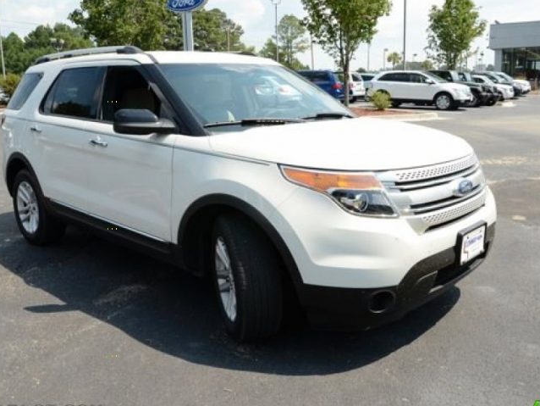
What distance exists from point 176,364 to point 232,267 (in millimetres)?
653

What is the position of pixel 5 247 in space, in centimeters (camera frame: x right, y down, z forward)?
(-265, 44, 554)

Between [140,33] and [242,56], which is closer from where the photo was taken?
[242,56]

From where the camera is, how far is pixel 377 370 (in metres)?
3.16

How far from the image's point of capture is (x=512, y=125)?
55.8 ft

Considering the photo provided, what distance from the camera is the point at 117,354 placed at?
3393 mm

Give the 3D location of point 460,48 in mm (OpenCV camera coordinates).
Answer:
(13327, -10802, 37949)

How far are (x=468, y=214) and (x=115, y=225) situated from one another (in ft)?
8.45

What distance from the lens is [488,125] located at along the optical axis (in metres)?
17.3

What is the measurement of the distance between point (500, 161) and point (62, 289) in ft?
27.4

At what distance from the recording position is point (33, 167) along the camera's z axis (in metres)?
5.25

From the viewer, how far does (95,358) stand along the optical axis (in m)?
3.34

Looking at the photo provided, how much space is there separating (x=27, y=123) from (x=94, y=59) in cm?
118

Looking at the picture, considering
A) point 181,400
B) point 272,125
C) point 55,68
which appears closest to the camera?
point 181,400

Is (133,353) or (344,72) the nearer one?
(133,353)

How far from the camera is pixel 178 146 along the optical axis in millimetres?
3588

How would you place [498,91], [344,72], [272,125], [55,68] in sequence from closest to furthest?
[272,125] < [55,68] < [344,72] < [498,91]

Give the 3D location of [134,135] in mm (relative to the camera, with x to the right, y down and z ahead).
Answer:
(-974, -486, 3931)

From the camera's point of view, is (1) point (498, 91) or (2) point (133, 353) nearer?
(2) point (133, 353)

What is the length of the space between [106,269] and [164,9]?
98.8 feet

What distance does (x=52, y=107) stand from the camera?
201 inches

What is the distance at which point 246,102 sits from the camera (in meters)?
4.00

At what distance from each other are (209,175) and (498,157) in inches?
343
